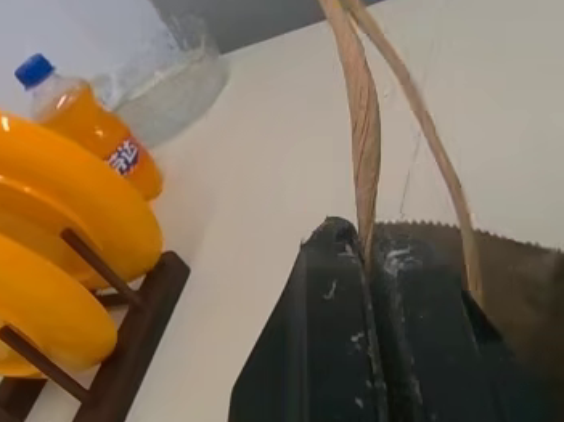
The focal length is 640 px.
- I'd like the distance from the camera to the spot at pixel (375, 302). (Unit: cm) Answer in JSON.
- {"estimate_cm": 7}
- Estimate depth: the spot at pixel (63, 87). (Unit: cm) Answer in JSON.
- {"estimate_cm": 51}
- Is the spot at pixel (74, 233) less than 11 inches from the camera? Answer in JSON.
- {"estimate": false}
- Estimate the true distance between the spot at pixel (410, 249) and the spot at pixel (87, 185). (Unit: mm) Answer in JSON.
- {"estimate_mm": 312}
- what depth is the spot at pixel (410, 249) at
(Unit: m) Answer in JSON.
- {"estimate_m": 0.08}
